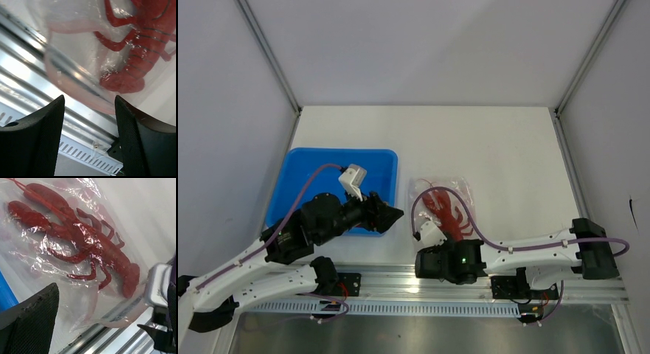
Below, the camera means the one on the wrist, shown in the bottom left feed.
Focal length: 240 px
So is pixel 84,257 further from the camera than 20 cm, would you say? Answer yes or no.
yes
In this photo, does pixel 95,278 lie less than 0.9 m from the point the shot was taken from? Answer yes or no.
yes
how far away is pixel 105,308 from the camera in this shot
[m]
0.445
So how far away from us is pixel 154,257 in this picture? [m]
0.532
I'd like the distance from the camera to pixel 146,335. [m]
0.464
